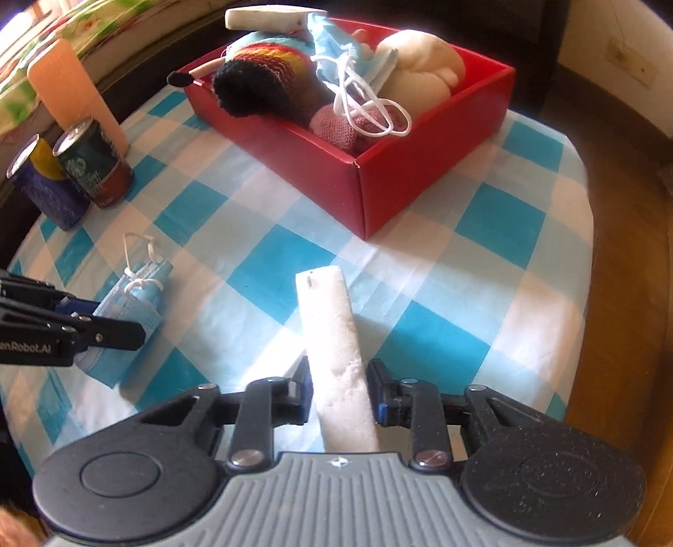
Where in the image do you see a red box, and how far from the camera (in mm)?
[379,185], 161 mm

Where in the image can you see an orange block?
[70, 88]

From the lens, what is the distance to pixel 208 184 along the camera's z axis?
242mm

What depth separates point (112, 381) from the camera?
0.521 ft

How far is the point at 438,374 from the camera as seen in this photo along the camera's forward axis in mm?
159

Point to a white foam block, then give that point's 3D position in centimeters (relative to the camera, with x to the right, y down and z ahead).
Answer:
(332,344), at (-0.2, 1.8, 10.6)

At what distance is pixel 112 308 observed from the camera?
0.15m

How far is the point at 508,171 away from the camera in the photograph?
20.7 centimetres

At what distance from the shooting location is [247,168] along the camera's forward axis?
9.61 inches

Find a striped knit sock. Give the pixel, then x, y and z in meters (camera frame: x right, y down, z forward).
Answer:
(268, 84), at (-0.039, -0.114, 0.142)

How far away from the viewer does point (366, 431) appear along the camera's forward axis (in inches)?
3.70

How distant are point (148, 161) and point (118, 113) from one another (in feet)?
0.72

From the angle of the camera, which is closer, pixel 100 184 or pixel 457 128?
pixel 457 128

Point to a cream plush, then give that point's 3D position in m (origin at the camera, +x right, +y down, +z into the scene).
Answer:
[419,67], at (0.054, -0.150, 0.164)

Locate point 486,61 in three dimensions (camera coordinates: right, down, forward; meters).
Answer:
(0.119, -0.188, 0.182)

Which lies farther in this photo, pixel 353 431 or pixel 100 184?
pixel 100 184

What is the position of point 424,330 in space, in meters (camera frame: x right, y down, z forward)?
(0.047, 0.021, 0.170)

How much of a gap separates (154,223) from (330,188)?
165 mm

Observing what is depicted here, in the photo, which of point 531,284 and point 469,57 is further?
point 469,57

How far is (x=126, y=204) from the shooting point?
251 millimetres

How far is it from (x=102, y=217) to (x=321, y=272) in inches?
11.13

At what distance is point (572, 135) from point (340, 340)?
0.88 m
